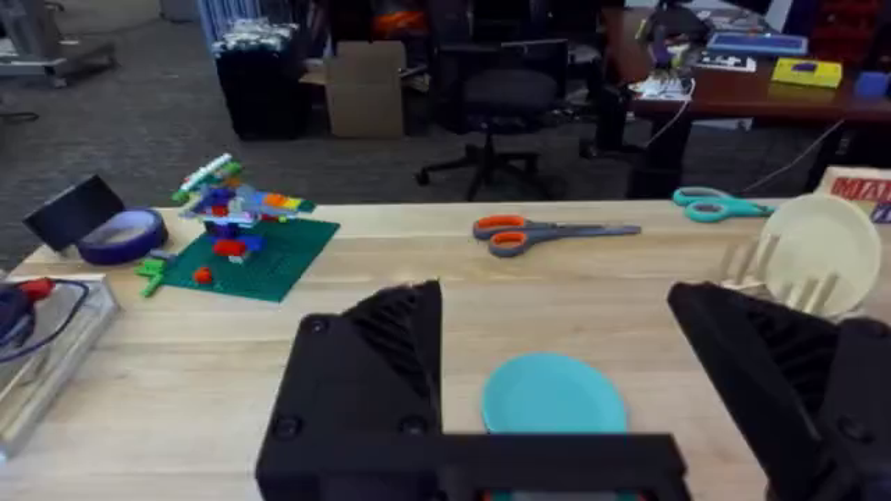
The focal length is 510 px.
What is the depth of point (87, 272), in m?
0.583
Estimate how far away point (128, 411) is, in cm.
42.1
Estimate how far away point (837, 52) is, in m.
2.503
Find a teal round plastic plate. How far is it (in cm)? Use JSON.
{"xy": [549, 395], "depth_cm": 42.1}
